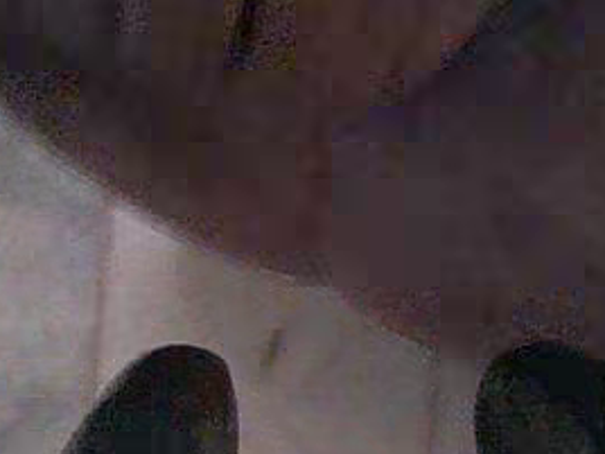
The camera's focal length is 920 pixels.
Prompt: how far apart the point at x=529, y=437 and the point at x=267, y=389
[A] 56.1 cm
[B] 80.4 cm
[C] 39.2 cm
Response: A

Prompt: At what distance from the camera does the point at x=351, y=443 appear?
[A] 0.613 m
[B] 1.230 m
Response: A

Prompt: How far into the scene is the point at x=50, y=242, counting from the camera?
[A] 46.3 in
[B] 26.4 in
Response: B

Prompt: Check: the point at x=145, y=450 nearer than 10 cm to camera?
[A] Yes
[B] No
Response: A

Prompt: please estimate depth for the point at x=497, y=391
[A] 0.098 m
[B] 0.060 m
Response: A

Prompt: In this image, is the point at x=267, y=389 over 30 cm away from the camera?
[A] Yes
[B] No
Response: A

